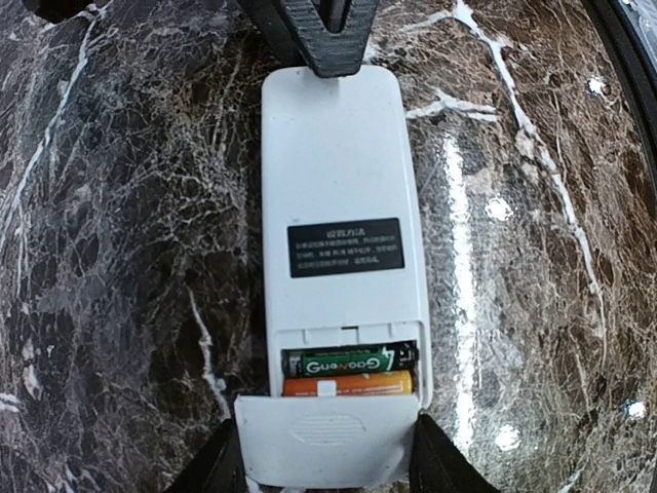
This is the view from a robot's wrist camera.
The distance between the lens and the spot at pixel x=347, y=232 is 11cm.
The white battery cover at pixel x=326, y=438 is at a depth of 9cm.
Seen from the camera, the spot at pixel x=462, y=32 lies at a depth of 15cm.
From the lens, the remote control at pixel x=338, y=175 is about 12cm away.
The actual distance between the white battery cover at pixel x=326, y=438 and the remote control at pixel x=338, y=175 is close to 8cm.
